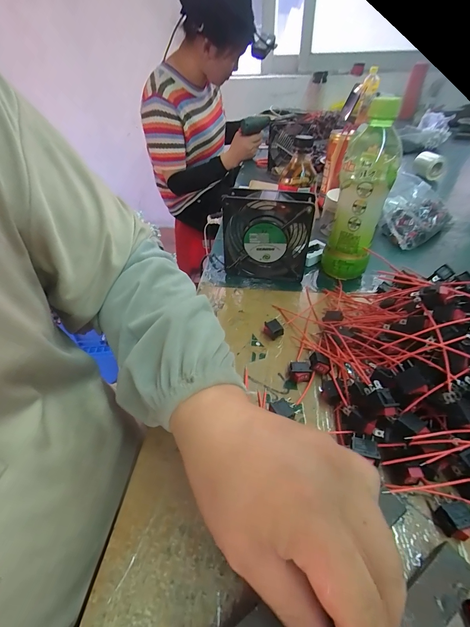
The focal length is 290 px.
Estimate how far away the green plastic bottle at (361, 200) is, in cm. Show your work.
Edges: (395, 96), (334, 279)
Real span ≈ 25.9 cm
Span in pixels = √((395 - 334)² + (279 - 96)²) = 193 px
Depth = focal length × real span / span in pixels = 290 × 25.9 / 193 = 38.9 cm
